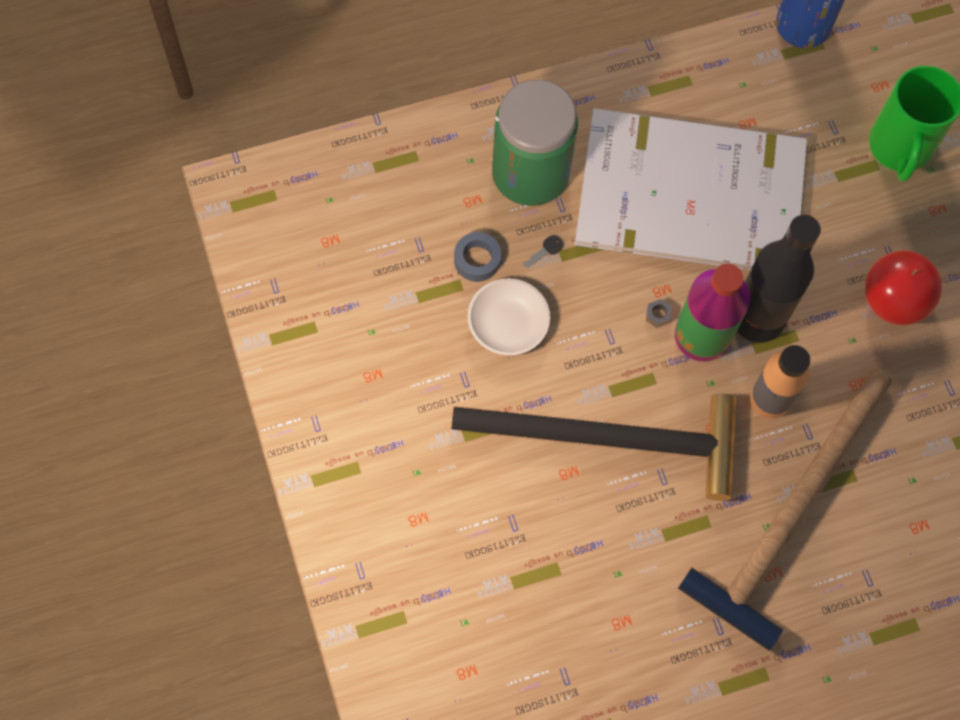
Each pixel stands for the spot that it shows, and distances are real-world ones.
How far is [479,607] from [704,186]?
1.755 ft

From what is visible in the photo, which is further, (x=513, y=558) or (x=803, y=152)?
(x=803, y=152)

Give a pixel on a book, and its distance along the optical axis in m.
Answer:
[687, 189], 1.738 m

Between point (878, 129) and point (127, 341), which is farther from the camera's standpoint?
point (127, 341)

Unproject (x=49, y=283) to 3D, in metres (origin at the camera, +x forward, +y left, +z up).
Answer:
(2.694, 0.745, 0.132)

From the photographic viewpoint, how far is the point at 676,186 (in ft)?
5.705

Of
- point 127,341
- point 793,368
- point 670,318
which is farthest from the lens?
point 127,341

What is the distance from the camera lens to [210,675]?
2.472 meters

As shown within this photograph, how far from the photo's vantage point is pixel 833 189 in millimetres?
1756

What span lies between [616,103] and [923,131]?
1.126 ft

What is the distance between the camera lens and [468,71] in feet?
9.371

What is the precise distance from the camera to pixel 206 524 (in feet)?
8.384

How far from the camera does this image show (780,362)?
5.098 feet

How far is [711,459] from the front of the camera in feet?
5.323

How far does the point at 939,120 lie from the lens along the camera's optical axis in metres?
1.747

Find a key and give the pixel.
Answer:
[546, 249]

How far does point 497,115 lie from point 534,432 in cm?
33.6

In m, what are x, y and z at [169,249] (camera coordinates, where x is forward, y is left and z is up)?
(2.721, 0.543, 0.193)

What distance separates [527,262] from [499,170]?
105 millimetres
